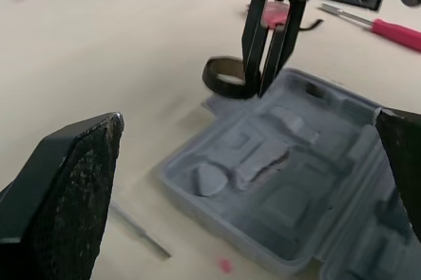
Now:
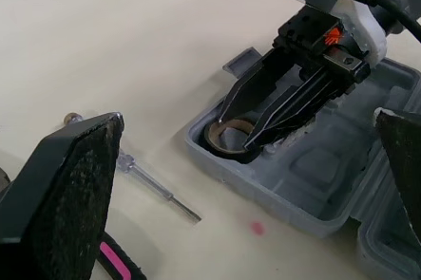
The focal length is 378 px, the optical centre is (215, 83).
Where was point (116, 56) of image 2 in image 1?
[100, 89]
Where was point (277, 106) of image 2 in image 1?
moved
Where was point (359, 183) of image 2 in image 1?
[325, 223]
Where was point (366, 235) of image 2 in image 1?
[327, 276]
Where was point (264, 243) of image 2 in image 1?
out of view
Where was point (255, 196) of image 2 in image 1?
[224, 234]
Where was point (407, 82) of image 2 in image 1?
hidden
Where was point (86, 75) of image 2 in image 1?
[69, 108]
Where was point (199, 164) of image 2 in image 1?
[172, 200]
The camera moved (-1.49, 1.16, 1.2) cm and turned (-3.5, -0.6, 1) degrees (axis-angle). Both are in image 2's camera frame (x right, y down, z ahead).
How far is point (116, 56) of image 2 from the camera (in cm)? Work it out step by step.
In image 1: (100, 89)
Lens distortion: small
Corrected for the turn = (100, 89) rotated by (3.5, 0.6, -1) degrees = (104, 68)
Parallax in x = 104 - 116 = -12 px
Pixels from centre = 104 - 215 = -111 px
Depth = (focal length * move right - pixels from centre * move ahead) / parallax = (378 * (-1.49) - (-111) * 1.2) / (-12) = (-563.22 - (-133.2)) / (-12) = -430.02 / (-12) = 35.8 cm
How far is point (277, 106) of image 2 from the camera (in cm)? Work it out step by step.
In image 1: it moved, so can't triangulate
Depth ~ 24.6 cm
